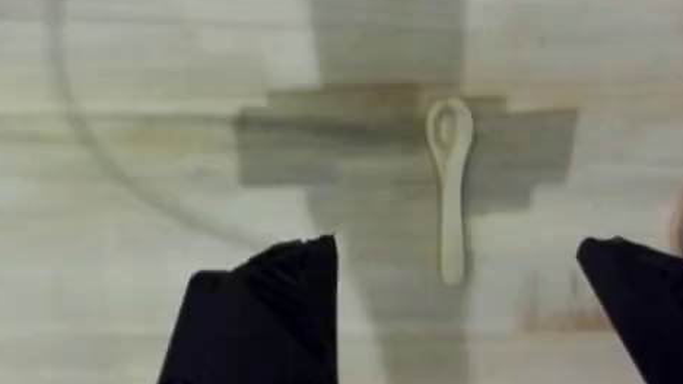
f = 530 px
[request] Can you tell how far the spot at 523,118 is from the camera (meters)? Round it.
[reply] about 0.29 meters
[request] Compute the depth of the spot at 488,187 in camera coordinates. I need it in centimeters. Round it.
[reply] about 31 centimeters
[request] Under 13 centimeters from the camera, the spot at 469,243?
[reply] no
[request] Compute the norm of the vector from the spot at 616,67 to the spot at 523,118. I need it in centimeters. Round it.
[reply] about 5 centimeters
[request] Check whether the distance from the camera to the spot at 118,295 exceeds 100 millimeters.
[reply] yes
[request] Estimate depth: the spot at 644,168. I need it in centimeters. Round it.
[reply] about 31 centimeters
